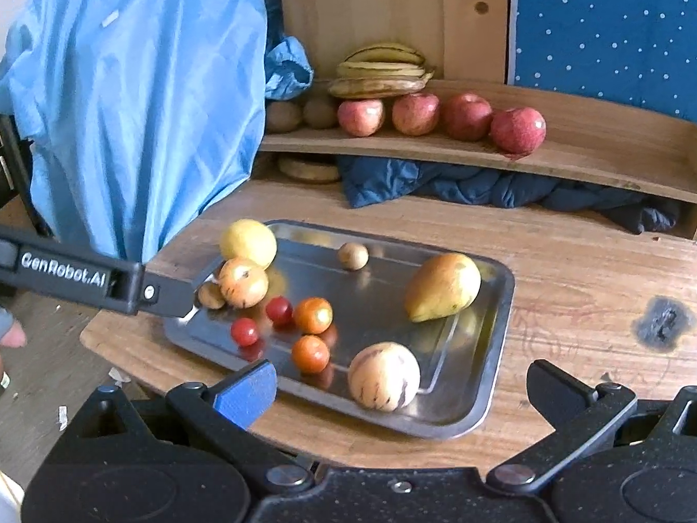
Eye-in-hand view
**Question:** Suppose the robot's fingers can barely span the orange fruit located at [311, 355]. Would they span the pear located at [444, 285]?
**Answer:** no

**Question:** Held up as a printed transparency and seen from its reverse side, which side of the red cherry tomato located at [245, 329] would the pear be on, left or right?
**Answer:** left

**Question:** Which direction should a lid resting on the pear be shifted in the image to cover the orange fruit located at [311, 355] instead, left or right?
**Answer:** left

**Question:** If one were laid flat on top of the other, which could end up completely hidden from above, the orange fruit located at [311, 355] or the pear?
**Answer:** the orange fruit

